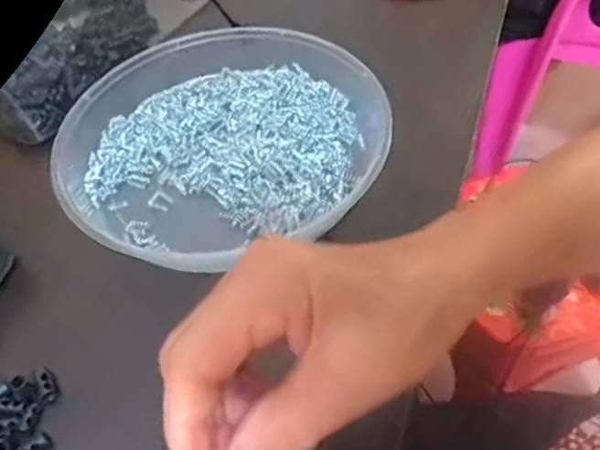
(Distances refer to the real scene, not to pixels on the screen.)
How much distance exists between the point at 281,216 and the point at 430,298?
197 mm

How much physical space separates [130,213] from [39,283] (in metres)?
0.075

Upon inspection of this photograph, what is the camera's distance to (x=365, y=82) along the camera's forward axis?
1.403 feet

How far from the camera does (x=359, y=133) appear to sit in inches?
16.71

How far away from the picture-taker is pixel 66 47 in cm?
51.7

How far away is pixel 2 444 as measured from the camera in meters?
0.287

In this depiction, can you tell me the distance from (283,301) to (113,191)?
272 mm

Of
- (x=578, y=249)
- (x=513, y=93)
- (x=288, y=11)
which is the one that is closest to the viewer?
(x=578, y=249)

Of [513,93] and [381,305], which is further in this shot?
[513,93]

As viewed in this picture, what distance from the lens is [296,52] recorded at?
45.8 cm

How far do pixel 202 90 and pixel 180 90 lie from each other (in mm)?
19

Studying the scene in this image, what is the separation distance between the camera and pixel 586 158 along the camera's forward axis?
0.252 m

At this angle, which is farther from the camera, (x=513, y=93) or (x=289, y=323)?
(x=513, y=93)

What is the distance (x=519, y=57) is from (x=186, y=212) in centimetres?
92.6

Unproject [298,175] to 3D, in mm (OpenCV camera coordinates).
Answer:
(-1, -36, 396)

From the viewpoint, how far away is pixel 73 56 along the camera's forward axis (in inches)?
19.89

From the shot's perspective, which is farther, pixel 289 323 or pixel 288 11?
pixel 288 11

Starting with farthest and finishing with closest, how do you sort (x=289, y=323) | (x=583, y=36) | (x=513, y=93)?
(x=513, y=93) > (x=583, y=36) > (x=289, y=323)

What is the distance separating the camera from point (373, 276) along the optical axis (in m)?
0.188

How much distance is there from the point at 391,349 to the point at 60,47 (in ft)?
1.536

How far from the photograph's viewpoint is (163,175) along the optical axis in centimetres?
41.5

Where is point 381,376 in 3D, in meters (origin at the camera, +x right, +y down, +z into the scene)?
(0.026, 0.049, 0.179)

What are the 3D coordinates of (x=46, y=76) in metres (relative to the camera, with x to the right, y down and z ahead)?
(-0.217, -0.127, 0.475)
